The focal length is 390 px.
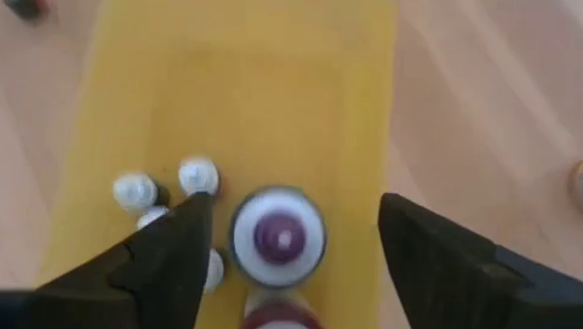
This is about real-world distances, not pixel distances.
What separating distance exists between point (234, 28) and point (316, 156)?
90mm

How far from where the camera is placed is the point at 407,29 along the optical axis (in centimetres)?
23.4

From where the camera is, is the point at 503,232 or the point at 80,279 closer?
the point at 80,279

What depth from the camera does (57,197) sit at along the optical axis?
20.5cm

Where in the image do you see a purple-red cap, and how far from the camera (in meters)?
[279,236], 0.116 meters

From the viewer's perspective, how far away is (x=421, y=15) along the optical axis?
236mm

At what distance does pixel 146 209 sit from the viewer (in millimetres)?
183

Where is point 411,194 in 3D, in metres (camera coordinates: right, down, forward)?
(0.064, 0.016, 0.217)

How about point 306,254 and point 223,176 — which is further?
point 223,176

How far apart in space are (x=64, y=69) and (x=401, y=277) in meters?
0.217

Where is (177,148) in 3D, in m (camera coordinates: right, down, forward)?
(-0.064, -0.009, 0.214)

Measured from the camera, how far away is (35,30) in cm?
22.2

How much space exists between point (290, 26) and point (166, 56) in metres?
0.075

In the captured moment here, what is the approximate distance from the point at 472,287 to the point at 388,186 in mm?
150

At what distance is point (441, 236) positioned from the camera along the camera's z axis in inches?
3.09

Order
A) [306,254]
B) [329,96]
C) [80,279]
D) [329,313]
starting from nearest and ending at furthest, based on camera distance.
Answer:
[80,279] < [306,254] < [329,313] < [329,96]

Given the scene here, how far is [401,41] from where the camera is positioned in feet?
0.763

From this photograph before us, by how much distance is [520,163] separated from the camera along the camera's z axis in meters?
0.223
